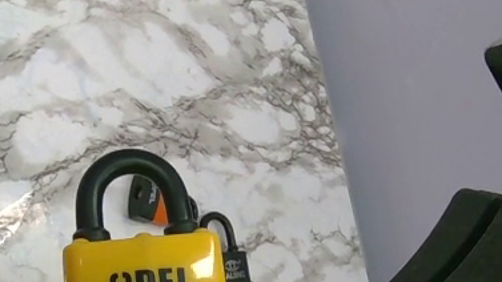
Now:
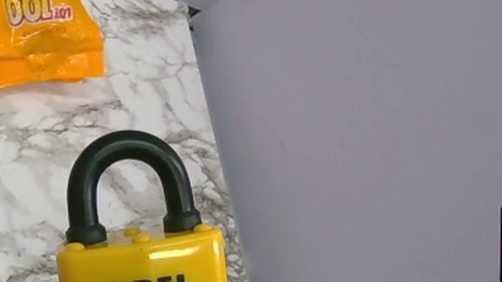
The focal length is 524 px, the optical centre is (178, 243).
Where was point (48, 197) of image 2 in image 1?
[122, 62]
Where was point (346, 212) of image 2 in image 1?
[461, 69]
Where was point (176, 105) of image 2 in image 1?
out of view
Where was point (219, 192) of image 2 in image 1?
[308, 56]
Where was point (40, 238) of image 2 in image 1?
[116, 107]
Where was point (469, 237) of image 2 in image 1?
out of view
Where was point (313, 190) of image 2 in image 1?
[420, 47]
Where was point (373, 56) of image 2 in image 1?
out of view
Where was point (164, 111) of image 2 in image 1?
out of view
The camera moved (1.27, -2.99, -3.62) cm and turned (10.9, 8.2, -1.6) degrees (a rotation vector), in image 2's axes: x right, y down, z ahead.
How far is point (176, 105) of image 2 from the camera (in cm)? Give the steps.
In image 1: out of view, so can't triangulate
Estimated depth ≈ 70.6 cm
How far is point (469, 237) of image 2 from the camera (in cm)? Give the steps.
In image 1: out of view, so can't triangulate
Estimated depth ≈ 58.7 cm
